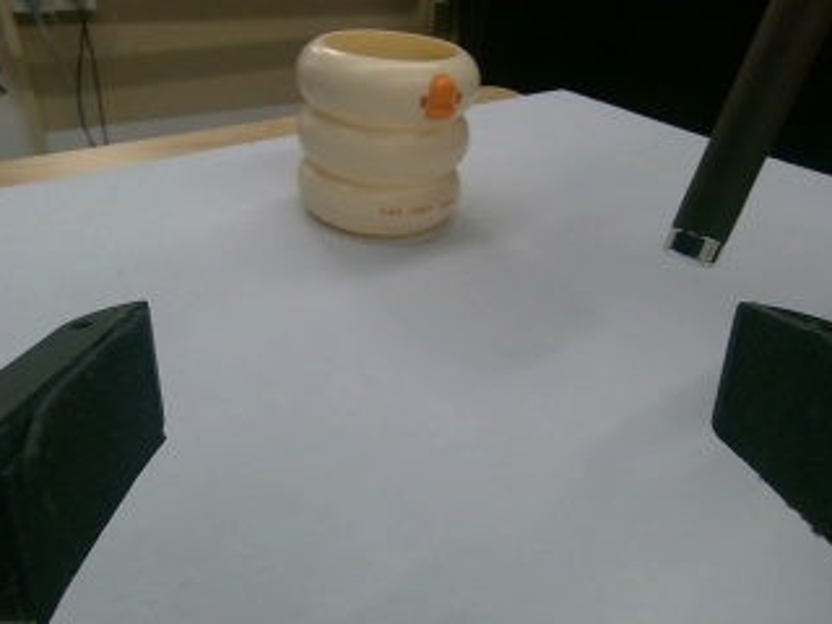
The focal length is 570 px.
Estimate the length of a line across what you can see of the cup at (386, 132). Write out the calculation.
True size ≈ 9.4 cm
Edge pixels: (300, 132), (466, 132)
Size in pixels = 466 − 300 = 166 px
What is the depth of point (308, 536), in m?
0.18
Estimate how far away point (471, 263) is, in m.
0.32
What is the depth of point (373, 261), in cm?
31.6
